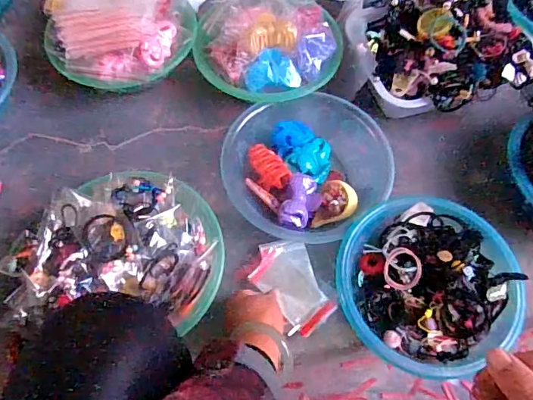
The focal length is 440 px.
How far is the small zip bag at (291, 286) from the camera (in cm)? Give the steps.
Endpoints: (260, 245), (318, 326)
Physical span ≈ 13.7 cm
Span in the image = sqrt((318 - 260)^2 + (326 - 245)^2) = 100 px
Distance from the camera = focal length * physical span / span in the image = 440 * 13.7 / 100 = 60.3 cm
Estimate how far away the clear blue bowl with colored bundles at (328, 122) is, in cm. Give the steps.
Endpoints: (219, 168), (394, 168)
Physical span ≈ 26.1 cm
Span in the image = 394 - 219 = 175 px
Distance from the camera = focal length * physical span / span in the image = 440 * 26.1 / 175 = 65.6 cm
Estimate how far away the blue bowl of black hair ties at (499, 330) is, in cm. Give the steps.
Endpoints: (336, 286), (526, 286)
Physical span ≈ 24.5 cm
Span in the image = 526 - 336 = 190 px
Distance from the camera = focal length * physical span / span in the image = 440 * 24.5 / 190 = 56.7 cm
